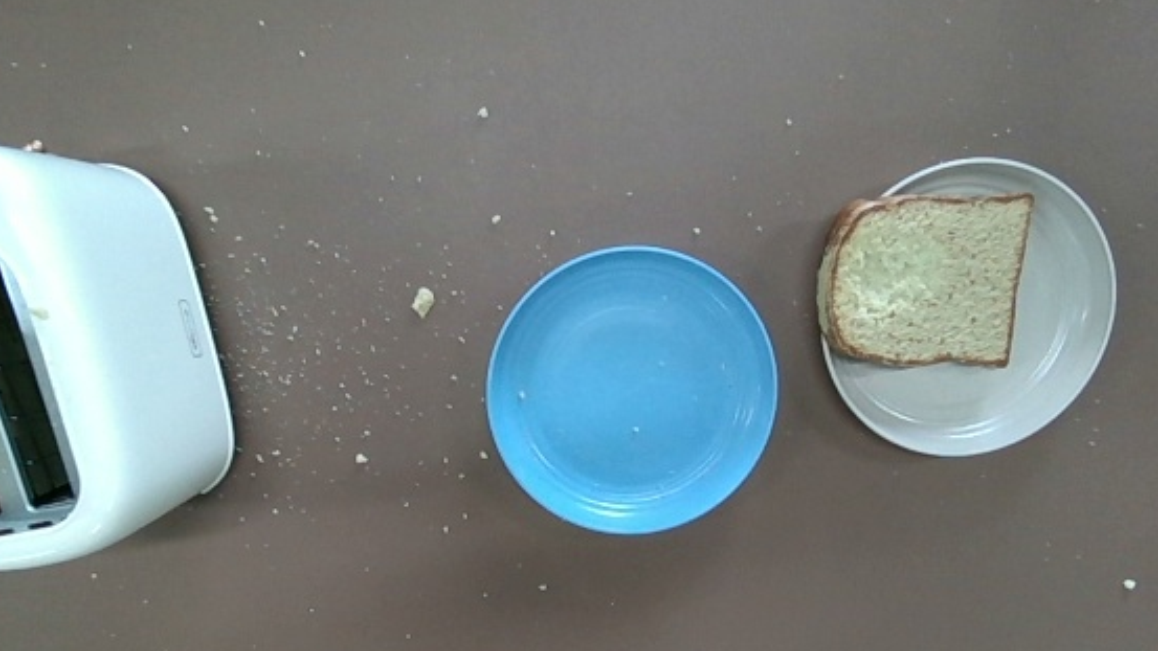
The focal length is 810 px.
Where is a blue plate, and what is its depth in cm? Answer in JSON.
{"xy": [633, 358], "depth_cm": 56.4}
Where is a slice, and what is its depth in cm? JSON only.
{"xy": [922, 271], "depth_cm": 52.2}
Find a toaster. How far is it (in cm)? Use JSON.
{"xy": [47, 260], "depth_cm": 40.3}
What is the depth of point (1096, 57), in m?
0.526
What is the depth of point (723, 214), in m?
0.549
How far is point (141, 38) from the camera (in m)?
0.527
